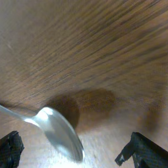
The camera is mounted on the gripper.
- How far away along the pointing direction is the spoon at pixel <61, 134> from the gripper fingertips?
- 3.1cm from the fingertips.
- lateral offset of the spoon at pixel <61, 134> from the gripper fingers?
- 1.2cm left, approximately.
